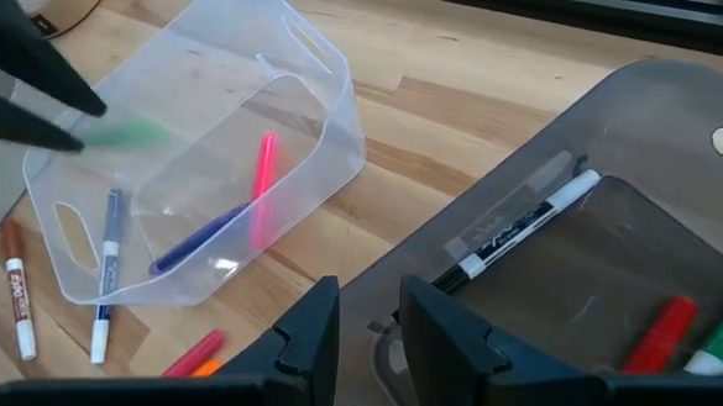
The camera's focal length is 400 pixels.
Question: When packing items in order from the camera's right side to its left side, would the gripper be packed after the pink marker @ 262,173?
[1] yes
[2] no
Answer: [2] no

Question: Someone sharing the camera's viewpoint is told to glance toward the dark translucent bin @ 625,235. With 12 o'clock straight ahead, should they glance nearer 9 o'clock or 3 o'clock?
[1] 9 o'clock
[2] 3 o'clock
Answer: [2] 3 o'clock

